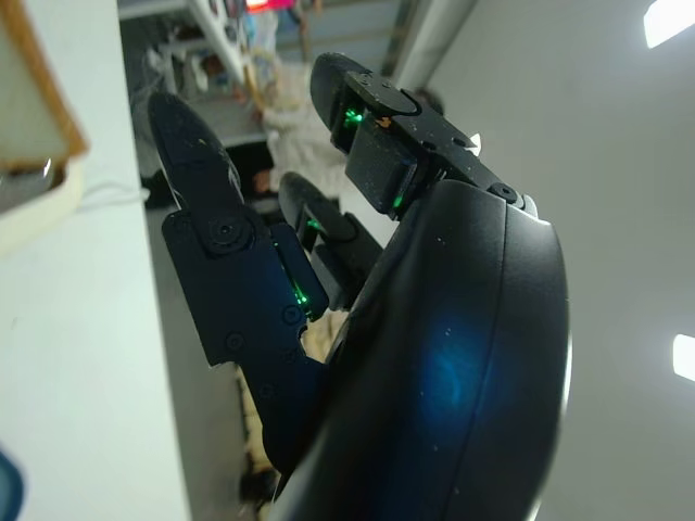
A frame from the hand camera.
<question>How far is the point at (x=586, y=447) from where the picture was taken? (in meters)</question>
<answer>2.695</answer>
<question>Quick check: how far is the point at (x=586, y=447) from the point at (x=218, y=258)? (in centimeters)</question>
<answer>375.4</answer>
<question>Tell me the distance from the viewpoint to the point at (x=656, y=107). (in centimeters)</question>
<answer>188.1</answer>
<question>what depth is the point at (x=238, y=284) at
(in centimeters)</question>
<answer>7.5</answer>
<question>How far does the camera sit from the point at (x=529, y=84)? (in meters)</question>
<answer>2.802</answer>
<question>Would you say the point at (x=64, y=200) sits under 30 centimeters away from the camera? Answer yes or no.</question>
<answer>Yes</answer>
